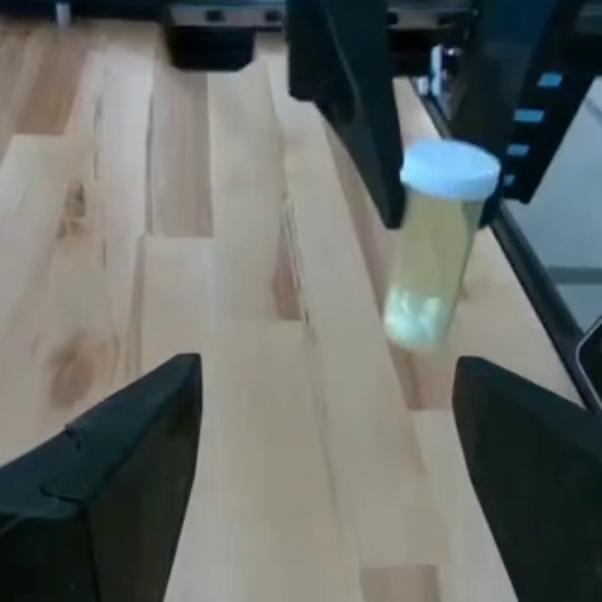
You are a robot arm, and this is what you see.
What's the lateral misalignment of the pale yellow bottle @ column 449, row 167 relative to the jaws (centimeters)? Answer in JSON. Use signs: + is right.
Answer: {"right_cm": 3.5}
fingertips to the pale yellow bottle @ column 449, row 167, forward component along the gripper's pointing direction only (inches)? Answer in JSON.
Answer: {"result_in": 2.8}
